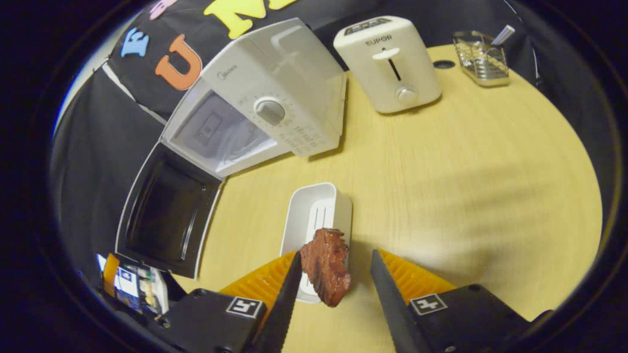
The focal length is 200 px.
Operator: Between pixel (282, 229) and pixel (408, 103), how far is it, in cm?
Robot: Straight line: 30.5 cm.
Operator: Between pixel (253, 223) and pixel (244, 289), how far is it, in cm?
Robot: Straight line: 26.9 cm.
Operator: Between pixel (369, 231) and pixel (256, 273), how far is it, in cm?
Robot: Straight line: 14.5 cm.
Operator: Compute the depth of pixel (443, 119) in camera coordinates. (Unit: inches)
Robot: Estimated at 9.0 in.
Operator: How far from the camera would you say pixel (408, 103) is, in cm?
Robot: 24.9 cm from the camera.
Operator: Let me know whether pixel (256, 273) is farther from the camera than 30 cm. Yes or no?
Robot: no
